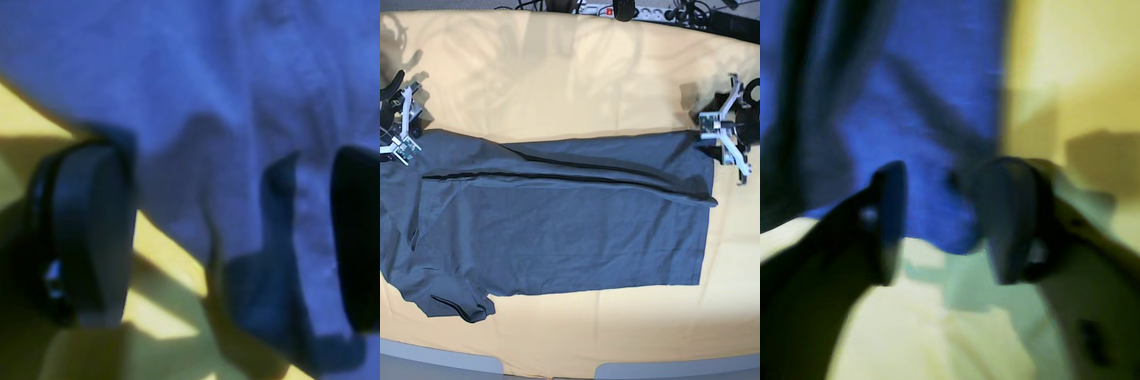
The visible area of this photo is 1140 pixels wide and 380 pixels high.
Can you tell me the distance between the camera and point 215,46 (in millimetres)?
111

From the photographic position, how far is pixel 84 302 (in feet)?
0.284

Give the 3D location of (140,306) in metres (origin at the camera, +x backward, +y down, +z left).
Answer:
(-0.145, 0.038, 0.016)

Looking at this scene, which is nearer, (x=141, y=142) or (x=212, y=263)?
(x=141, y=142)

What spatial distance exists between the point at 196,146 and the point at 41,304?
0.154ft

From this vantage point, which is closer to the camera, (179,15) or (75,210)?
(75,210)

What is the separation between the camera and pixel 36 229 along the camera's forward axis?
80 millimetres

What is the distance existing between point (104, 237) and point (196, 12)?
0.200ft

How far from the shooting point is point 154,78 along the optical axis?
0.104 metres

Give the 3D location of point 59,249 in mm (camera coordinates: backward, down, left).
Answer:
(-81, 11, 23)

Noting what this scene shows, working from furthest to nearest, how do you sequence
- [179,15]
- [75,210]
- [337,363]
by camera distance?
[337,363]
[179,15]
[75,210]

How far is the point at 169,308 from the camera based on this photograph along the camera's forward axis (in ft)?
0.489

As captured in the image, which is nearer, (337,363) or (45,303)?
(45,303)

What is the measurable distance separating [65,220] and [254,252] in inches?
2.61

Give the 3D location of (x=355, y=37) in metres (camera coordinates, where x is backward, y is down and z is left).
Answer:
(-0.127, -0.045, -0.049)

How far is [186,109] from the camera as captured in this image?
101 millimetres

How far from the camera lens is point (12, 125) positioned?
0.119 metres

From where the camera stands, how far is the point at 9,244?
0.078 meters

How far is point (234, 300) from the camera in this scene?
0.142 metres

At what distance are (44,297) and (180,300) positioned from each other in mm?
71

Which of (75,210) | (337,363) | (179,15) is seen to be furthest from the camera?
(337,363)

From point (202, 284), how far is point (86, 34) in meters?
0.087
